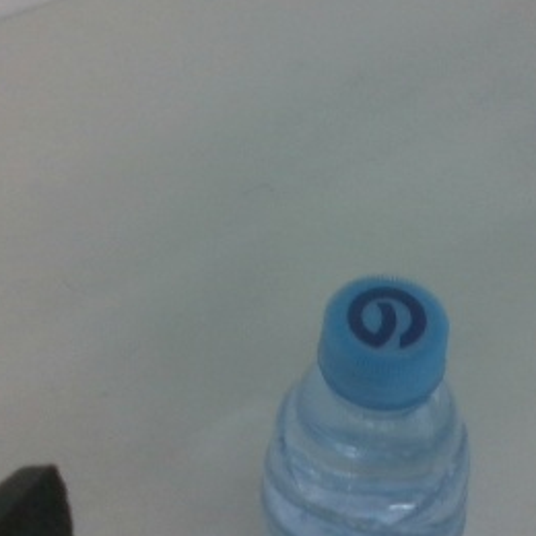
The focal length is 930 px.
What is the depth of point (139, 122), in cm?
53.5
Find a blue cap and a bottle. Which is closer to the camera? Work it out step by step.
Blue cap: at (384, 322), depth ≈ 22.8 cm
Bottle: at (365, 469), depth ≈ 25.1 cm
Compare the depths: 22.8 < 25.1
Answer: blue cap
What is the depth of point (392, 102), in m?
0.550
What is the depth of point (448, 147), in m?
0.524
